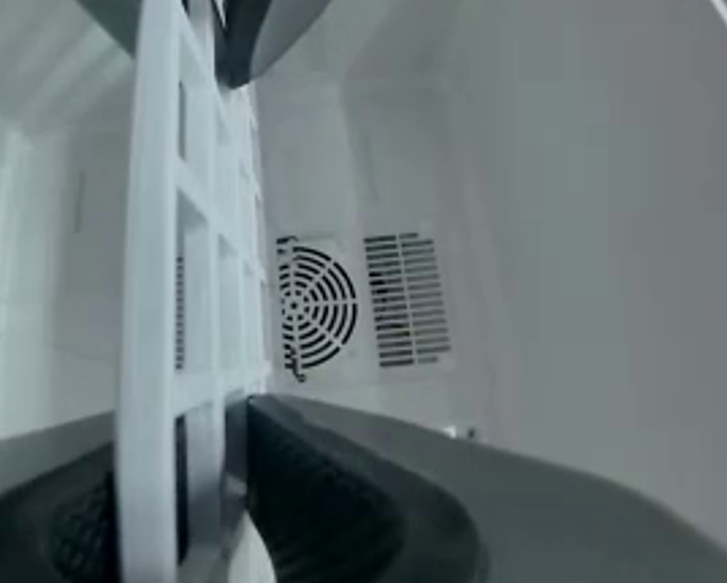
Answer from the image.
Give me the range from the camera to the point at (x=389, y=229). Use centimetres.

Looks like 29.7 cm.

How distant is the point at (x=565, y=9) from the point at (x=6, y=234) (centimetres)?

Approximately 41.0 cm.

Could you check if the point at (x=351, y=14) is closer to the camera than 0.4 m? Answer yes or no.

yes

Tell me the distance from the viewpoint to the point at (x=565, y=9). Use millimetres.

The depth is 158 mm.

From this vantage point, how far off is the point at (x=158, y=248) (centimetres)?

I'd estimate 5.9 cm.

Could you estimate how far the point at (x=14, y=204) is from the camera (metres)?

Estimated at 0.260 m.

